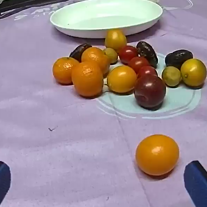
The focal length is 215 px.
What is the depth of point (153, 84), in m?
0.237
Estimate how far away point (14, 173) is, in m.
0.198
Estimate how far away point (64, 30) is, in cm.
39.5
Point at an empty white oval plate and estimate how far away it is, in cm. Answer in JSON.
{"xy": [107, 16], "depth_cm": 50.4}
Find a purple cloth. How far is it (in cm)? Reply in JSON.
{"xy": [27, 124], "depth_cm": 25.2}
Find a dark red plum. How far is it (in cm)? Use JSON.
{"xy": [149, 91], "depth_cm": 23.5}
